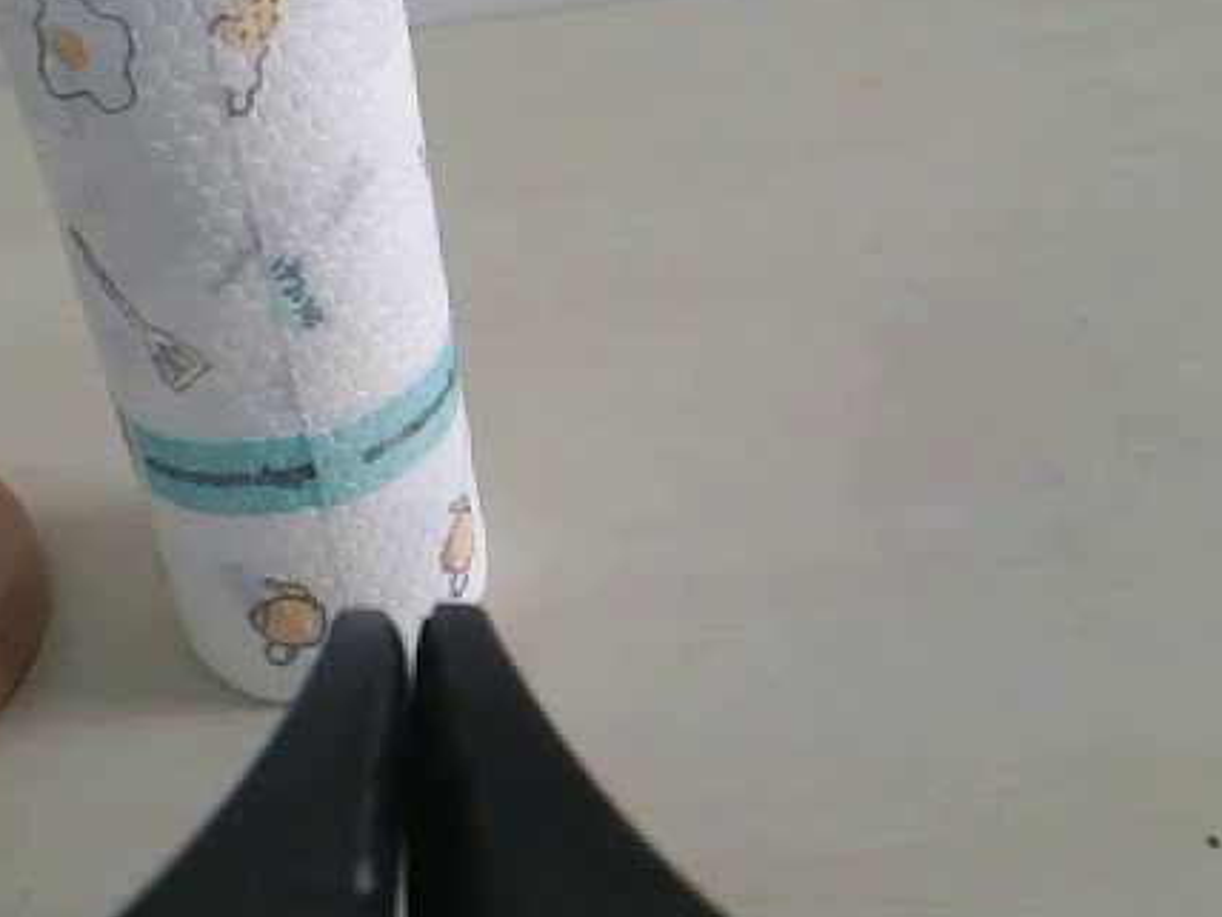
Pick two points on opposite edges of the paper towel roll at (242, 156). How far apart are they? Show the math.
Physical size ≈ 7.6 cm
Edges: (57, 212), (416, 105)
Apparent size = √((416 − 57)² + (212 − 105)²) = 375 px
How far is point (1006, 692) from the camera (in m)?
0.321
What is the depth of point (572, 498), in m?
0.395
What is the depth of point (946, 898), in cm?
28.3
